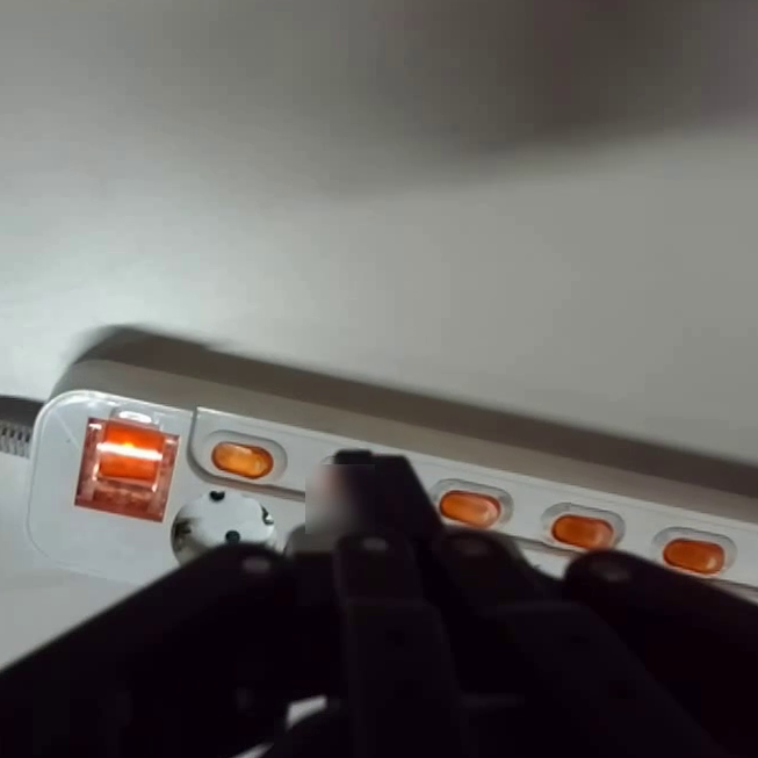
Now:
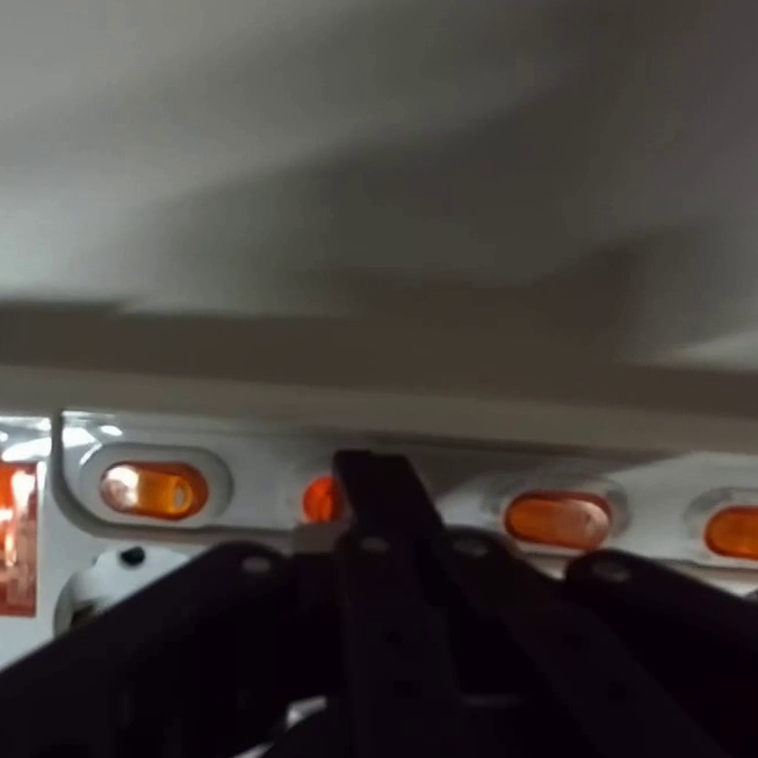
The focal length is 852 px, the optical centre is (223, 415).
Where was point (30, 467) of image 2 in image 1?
[175, 437]
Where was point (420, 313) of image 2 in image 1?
[401, 383]
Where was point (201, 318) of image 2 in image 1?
[270, 363]
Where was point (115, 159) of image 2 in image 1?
[239, 263]
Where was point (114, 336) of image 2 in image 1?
[216, 364]
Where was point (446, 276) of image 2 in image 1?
[420, 364]
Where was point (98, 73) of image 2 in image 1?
[240, 214]
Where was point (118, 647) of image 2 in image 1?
on the gripper
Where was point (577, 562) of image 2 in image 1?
on the gripper
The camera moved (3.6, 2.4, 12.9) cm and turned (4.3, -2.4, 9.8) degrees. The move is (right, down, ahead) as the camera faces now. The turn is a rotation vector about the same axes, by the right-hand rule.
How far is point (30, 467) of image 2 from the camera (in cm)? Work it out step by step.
In image 1: (175, 437)
Lens distortion: small
Without the rotation = (175, 437) rotated by (-4.3, 2.4, -9.8) degrees = (220, 506)
Parallax in x = 220 − 30 = 190 px
Pixels from centre = 220 − 223 = -3 px
Depth = (focal length × move right − pixels from centre × move ahead) / parallax = (852 × 3.6 − (-3) × 12.9) / 190 = (3067.2 − (-38.7)) / 190 = 3105.9 / 190 = 16.3 cm
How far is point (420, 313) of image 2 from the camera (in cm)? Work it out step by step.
In image 1: (401, 383)
Lens distortion: small
Without the rotation = (401, 383) rotated by (-4.3, 2.4, -9.8) degrees = (436, 414)
Parallax in y = 414 − 313 = 101 px
Pixels from centre = 414 − 415 = -1 px
Depth = (focal length × move down − pixels from centre × move ahead) / parallax = (852 × 2.4 − (-1) × 12.9) / 101 = (2044.8 − (-12.9)) / 101 = 2057.7 / 101 = 20.4 cm
